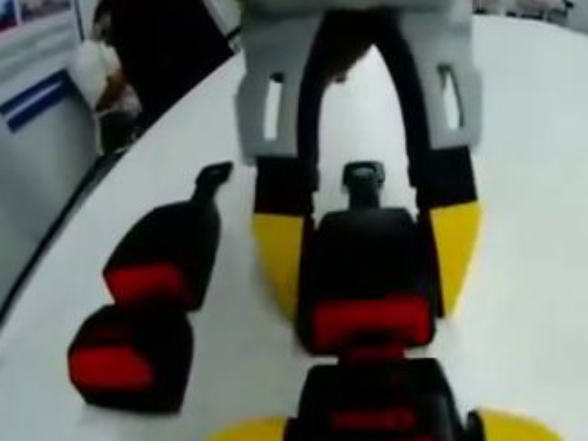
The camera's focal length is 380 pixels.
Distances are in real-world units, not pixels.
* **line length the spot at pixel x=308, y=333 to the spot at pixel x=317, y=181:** 0.063 m
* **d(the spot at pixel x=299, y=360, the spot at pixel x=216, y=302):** 0.057 m
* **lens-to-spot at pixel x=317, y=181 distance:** 0.160 m
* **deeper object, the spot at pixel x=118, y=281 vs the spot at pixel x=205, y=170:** The spot at pixel x=205, y=170
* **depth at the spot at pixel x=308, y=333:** 0.149 m
